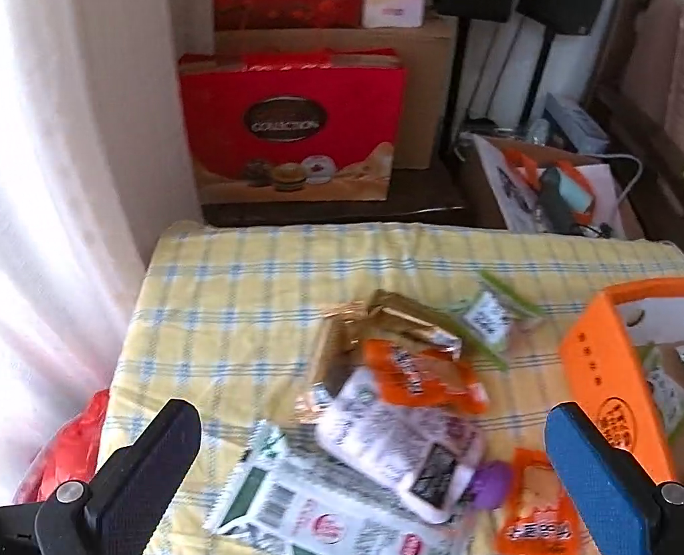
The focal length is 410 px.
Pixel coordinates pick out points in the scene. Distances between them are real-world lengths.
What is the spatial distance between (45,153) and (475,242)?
35.6cm

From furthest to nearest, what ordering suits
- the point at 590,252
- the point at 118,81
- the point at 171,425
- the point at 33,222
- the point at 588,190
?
the point at 588,190, the point at 590,252, the point at 118,81, the point at 33,222, the point at 171,425

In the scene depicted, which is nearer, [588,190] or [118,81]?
[118,81]

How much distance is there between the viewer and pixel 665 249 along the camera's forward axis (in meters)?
0.379

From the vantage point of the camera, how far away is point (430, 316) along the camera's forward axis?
28.6 cm

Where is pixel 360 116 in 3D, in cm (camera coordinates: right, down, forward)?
(2.4, -22.6, 54.8)

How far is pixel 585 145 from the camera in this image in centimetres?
79.7

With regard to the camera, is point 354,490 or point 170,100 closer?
point 354,490

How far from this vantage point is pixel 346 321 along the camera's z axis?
276mm

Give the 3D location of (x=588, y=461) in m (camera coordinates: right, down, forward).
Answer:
(0.055, 0.042, 0.074)

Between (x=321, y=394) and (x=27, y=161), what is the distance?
251 millimetres

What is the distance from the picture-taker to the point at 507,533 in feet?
0.650

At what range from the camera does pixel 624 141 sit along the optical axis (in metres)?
0.758

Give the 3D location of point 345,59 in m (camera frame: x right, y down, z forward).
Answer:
(0.000, -0.295, 0.505)

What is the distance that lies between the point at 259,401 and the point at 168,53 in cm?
34.6

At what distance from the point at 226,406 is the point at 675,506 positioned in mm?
253

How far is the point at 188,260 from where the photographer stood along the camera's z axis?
13.44 inches

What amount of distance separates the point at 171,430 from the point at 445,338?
220mm

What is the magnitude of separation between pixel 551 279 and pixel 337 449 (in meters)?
0.245

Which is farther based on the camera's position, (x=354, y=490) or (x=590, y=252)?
(x=590, y=252)

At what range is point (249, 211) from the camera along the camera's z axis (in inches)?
25.44

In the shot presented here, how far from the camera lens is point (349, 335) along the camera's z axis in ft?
0.894

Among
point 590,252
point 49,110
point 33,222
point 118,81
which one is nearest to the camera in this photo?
point 49,110
